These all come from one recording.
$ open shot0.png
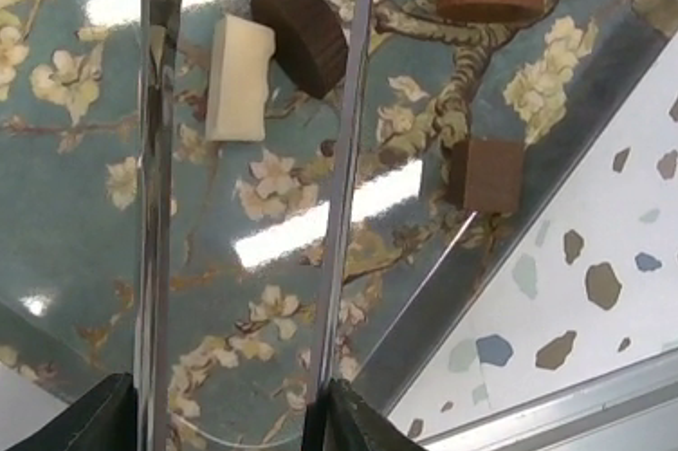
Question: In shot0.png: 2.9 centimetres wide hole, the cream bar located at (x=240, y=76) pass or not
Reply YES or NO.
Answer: YES.

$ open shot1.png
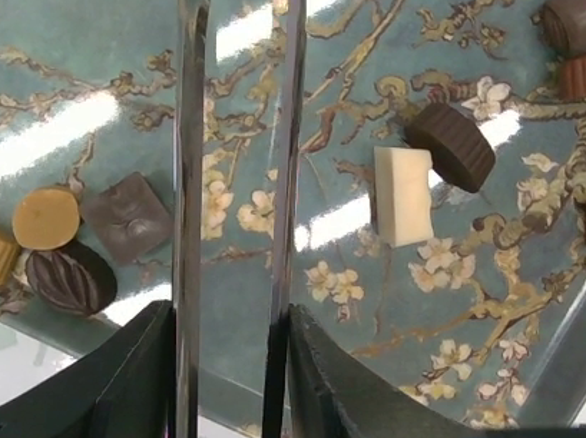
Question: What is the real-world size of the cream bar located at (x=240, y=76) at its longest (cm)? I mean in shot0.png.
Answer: 3.5

